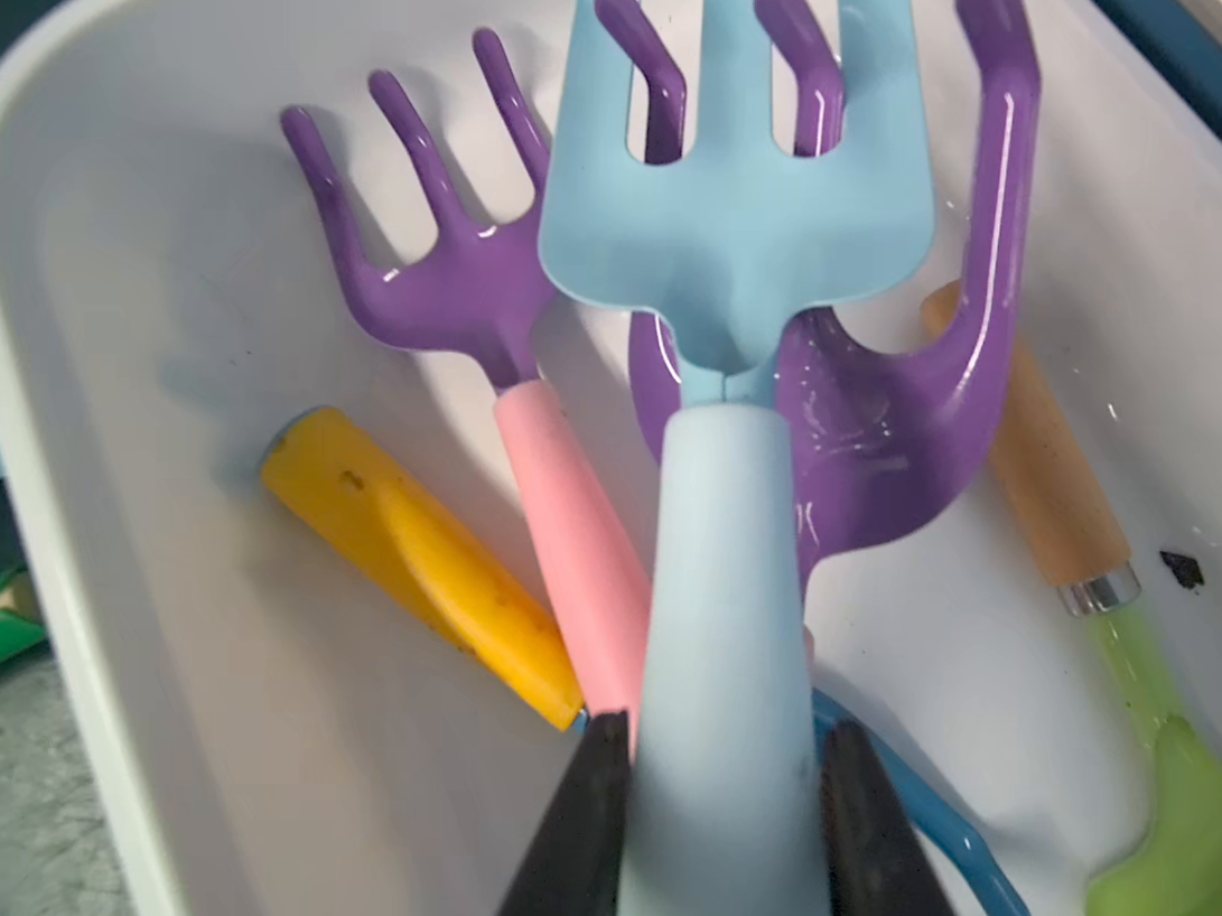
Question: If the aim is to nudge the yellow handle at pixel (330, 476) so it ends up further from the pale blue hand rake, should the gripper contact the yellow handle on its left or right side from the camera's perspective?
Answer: right

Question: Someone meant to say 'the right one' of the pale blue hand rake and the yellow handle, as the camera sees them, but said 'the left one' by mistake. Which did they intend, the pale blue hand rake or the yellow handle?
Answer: the pale blue hand rake

